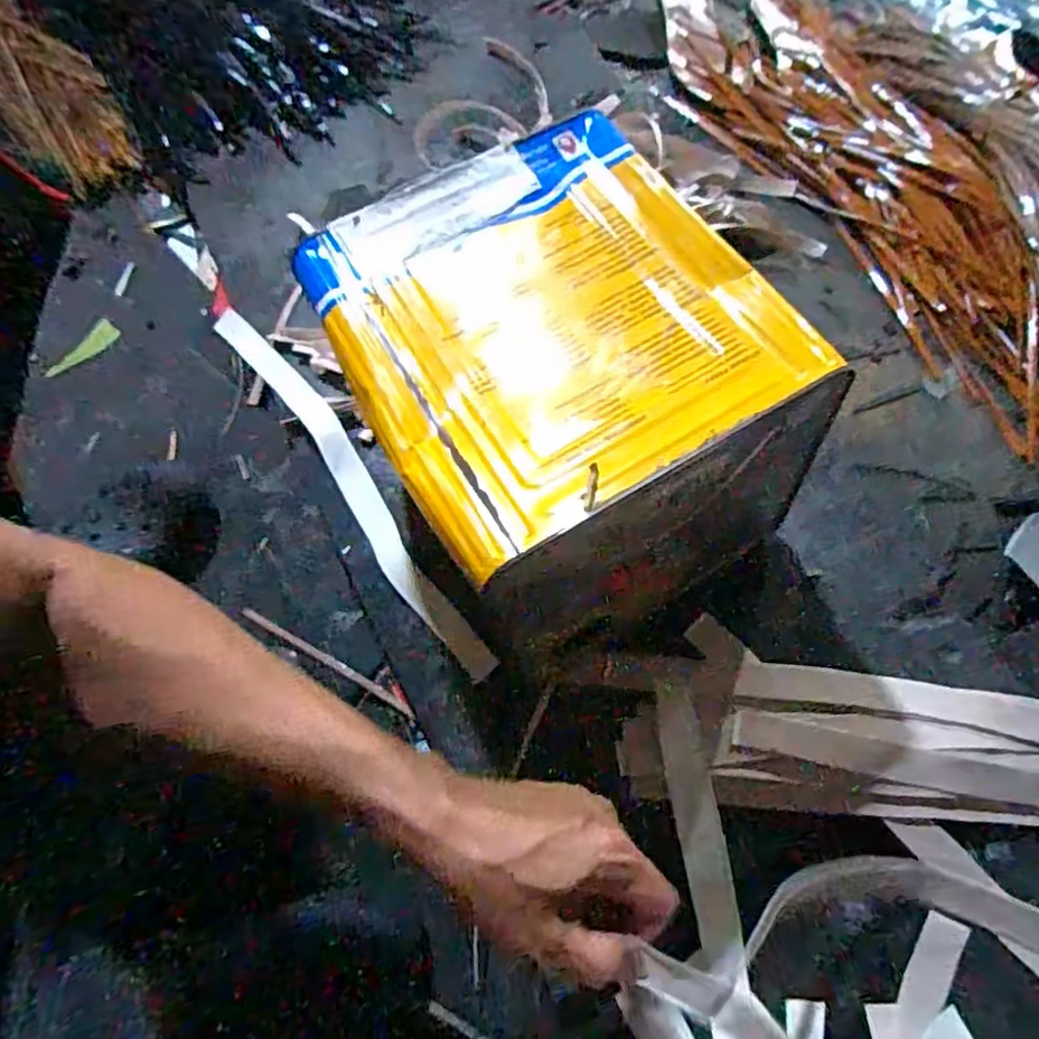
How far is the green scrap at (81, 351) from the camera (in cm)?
67.9
